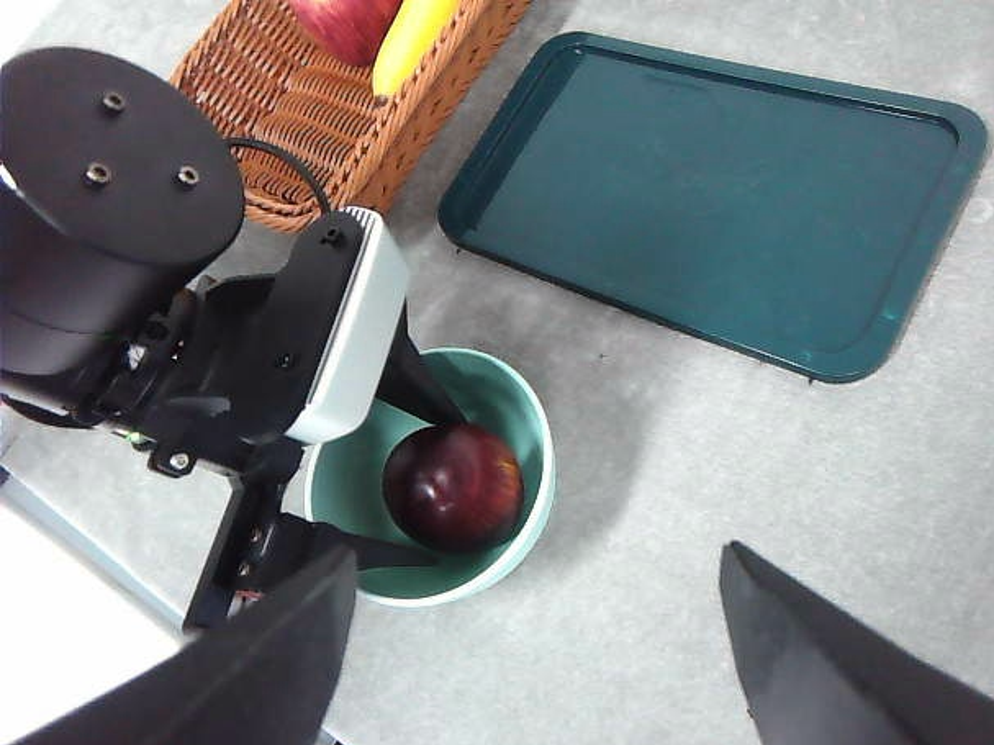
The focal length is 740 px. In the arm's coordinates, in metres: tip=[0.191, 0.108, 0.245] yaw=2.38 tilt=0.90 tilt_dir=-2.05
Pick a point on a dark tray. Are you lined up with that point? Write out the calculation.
Dark tray: pixel (762, 212)
Spot straight below the gripper: (712, 696)
Gap right in the picture ≈ 0.051 m
Gap up in the picture ≈ 0.234 m
Picture right, in the arm's axes = (cos(yaw), sin(yaw)) = (cos(2.38), sin(2.38)) = (-0.724, 0.690)
Picture up, in the arm's axes = (-sin(yaw), cos(yaw)) = (-0.690, -0.724)
Move = gap right × picture right + gap up × picture up = 0.051 × (-0.724, 0.690) + 0.234 × (-0.690, -0.724) = (-0.198, -0.134) m
Target = tip + move = (0.191, 0.108) + (-0.198, -0.134) = (-0.007, -0.026) m
Length of the move = √((-0.198)² + (-0.134)²) = 0.239 m
Lined up (within 0.02 m)? 0.239 ≥ 0.02, so no
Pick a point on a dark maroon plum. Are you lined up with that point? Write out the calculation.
Dark maroon plum: pixel (452, 487)
Spot straight below the gripper: (712, 696)
Gap right in the picture ≈ -0.096 m
Gap up in the picture ≈ 0.080 m
Picture right, in the arm's axes = (cos(yaw), sin(yaw)) = (cos(2.38), sin(2.38)) = (-0.724, 0.690)
Picture up, in the arm's axes = (-sin(yaw), cos(yaw)) = (-0.690, -0.724)
Move = gap right × picture right + gap up × picture up = -0.096 × (-0.724, 0.690) + 0.080 × (-0.690, -0.724) = (0.014, -0.124) m
Target = tip + move = (0.191, 0.108) + (0.014, -0.124) = (0.205, -0.016) m
Length of the move = √(0.014² + (-0.124)²) = 0.125 m
Lined up (within 0.02 m)? 0.125 ≥ 0.02, so no
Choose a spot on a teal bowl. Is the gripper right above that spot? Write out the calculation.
Teal bowl: pixel (488, 392)
Spot straight below the gripper: (712, 696)
Gap right in the picture ≈ -0.094 m
Gap up in the picture ≈ 0.142 m
Picture right, in the arm's axes = (cos(yaw), sin(yaw)) = (cos(2.38), sin(2.38)) = (-0.724, 0.690)
Picture up, in the arm's axes = (-sin(yaw), cos(yaw)) = (-0.690, -0.724)
Move = gap right × picture right + gap up × picture up = -0.094 × (-0.724, 0.690) + 0.142 × (-0.690, -0.724) = (-0.030, -0.168) m
Target = tip + move = (0.191, 0.108) + (-0.030, -0.168) = (0.161, -0.060) m
Length of the move = √((-0.030)² + (-0.168)²) = 0.171 m
Lined up (within 0.02 m)? 0.171 ≥ 0.02, so no
